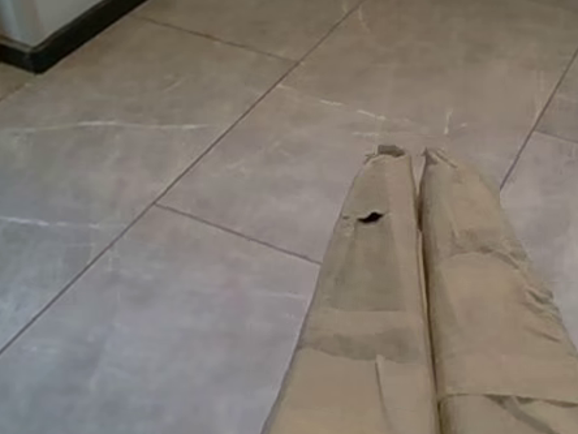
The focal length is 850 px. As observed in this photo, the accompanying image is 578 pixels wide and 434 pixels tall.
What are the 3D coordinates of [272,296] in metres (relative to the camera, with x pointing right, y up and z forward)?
(-0.019, -0.097, 1.037)

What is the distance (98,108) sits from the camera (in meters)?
1.349

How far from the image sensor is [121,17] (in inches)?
62.03

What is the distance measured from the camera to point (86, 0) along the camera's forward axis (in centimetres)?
149.1

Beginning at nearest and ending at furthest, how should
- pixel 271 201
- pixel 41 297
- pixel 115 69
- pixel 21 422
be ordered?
pixel 21 422
pixel 41 297
pixel 271 201
pixel 115 69

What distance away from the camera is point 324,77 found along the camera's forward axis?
1.405 metres

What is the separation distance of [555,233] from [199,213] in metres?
0.478

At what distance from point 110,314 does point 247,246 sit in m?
0.197

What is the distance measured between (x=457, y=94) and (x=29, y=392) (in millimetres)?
806

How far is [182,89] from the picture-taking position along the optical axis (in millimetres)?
1390

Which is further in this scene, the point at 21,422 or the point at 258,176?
the point at 258,176

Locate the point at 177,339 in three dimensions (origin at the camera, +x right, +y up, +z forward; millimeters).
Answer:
(-128, -142, 986)

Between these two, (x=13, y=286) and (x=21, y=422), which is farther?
(x=13, y=286)

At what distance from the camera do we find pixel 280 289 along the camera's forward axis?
104.4 centimetres

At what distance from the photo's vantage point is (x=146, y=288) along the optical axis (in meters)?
1.049

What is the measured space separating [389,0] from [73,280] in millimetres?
868

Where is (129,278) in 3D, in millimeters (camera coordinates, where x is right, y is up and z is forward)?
(-198, -77, 1065)

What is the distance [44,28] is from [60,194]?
377mm

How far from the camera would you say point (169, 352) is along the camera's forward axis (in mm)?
973

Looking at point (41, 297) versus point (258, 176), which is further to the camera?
point (258, 176)

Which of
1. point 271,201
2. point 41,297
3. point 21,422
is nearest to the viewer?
point 21,422

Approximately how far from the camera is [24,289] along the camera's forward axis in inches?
41.51

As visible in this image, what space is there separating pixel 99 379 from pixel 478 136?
671 mm
